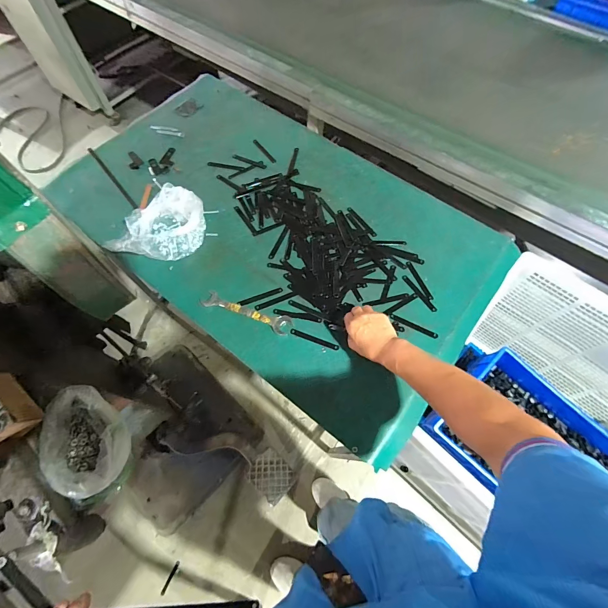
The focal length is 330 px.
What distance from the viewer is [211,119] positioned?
3.114 ft

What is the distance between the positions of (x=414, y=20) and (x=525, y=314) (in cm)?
124.0

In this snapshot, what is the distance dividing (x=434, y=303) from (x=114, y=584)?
1484 mm

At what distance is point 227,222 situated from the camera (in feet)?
2.60

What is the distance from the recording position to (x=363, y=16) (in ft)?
4.42

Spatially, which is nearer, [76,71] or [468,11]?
[468,11]

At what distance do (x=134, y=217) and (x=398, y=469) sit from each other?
1.22 meters

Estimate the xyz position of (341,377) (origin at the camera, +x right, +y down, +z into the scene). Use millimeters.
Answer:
(71, 138, 619)

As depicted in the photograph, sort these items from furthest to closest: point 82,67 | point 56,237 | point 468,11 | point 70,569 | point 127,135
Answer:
point 82,67
point 468,11
point 70,569
point 127,135
point 56,237

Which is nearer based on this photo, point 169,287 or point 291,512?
point 169,287

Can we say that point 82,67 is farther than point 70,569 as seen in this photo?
Yes

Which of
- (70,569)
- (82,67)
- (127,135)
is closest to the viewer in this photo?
(127,135)

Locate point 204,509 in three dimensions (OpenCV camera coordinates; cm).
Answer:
(-38.7, 79.8, 127.8)

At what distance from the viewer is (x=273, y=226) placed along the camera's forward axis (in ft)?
2.60

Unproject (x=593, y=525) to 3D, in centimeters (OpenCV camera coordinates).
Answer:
(20.0, 15.3, 22.8)

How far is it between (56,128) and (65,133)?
8.2cm

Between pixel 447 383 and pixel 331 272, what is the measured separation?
1.213 feet

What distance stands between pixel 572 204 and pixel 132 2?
5.366ft

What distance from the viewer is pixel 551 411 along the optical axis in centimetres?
108.9

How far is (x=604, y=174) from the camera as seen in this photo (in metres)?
0.88

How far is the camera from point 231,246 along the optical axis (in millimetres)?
768

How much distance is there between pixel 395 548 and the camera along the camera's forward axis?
0.39 meters

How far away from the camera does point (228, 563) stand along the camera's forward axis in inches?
47.97
